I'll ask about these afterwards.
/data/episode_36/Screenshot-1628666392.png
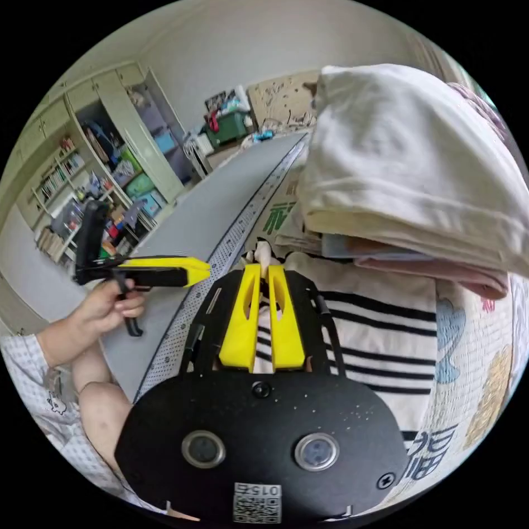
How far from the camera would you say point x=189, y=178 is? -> 2.647 m
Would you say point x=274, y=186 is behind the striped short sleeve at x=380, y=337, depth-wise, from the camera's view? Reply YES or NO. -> YES
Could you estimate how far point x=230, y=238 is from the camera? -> 0.335 m
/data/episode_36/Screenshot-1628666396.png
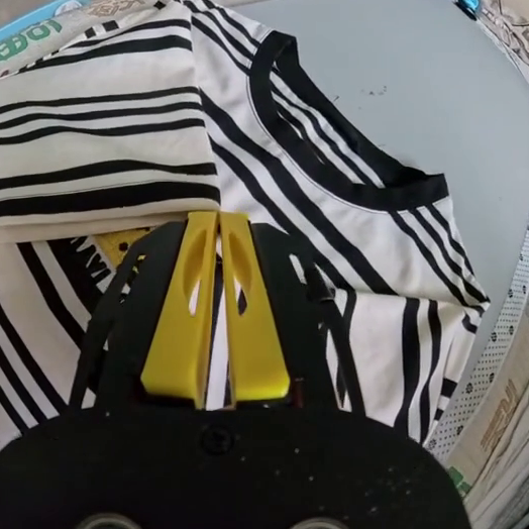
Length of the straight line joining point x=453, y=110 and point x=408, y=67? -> 0.099 m
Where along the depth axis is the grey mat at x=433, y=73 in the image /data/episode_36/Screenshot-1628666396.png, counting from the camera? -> 0.367 m
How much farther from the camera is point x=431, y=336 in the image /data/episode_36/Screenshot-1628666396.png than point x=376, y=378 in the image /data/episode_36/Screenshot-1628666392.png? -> 0.118 m
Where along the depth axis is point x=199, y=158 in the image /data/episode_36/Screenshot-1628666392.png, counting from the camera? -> 1.827 m
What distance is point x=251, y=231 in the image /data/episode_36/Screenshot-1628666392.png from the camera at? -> 0.333 m
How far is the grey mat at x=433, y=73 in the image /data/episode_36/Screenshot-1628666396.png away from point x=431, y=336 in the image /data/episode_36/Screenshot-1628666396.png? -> 0.422 m
